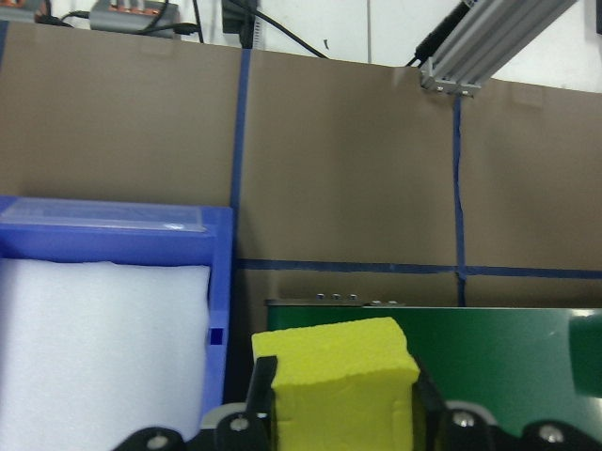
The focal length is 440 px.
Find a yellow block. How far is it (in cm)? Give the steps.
Position in the image: (345, 375)
Endpoints: (275, 399), (414, 381)
Span in the image = √((414 − 275)² + (399 − 381)²) = 140 px
Physical span ≈ 4.2 cm
Distance = focal length × physical span / span in the image = 440 × 4.2 / 140 = 13.2 cm
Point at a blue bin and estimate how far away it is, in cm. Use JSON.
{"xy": [59, 230], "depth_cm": 34.1}
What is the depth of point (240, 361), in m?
0.407
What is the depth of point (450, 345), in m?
0.376
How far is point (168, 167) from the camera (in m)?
0.434
